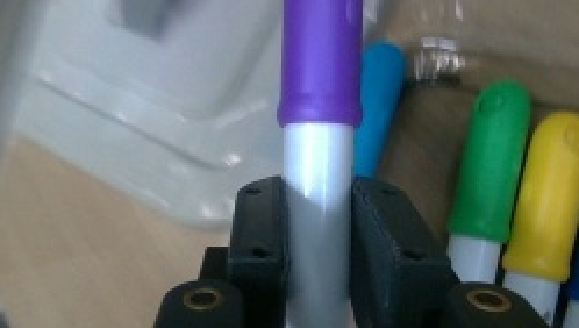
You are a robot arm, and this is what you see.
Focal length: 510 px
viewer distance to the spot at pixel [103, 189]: 20.7 cm
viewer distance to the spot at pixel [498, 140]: 14.9 cm
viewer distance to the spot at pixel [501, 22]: 17.4 cm
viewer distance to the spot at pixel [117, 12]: 20.8 cm
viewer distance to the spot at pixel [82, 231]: 20.7 cm
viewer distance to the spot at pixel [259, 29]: 19.1 cm
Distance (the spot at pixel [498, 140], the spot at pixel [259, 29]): 9.4 cm
